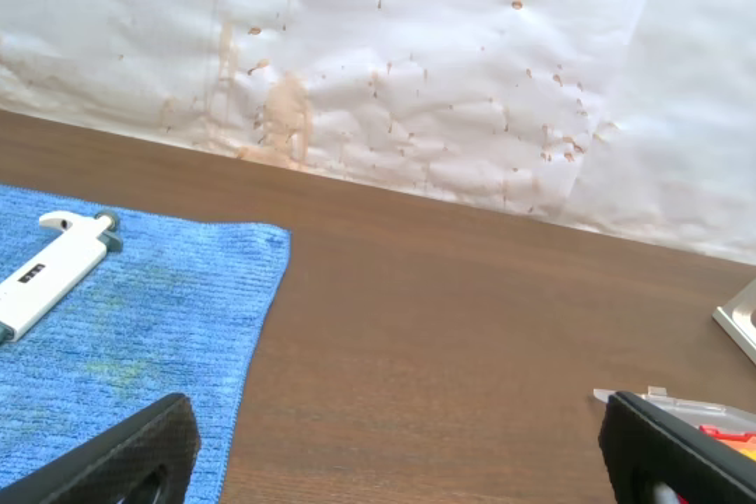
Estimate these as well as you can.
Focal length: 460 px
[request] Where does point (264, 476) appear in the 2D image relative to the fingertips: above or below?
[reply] below
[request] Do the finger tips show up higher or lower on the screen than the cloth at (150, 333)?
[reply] lower
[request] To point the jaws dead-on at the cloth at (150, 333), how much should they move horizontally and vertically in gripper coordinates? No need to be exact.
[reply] left: 18 centimeters and down: 12 centimeters
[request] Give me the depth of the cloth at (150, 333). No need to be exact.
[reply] about 31 centimeters
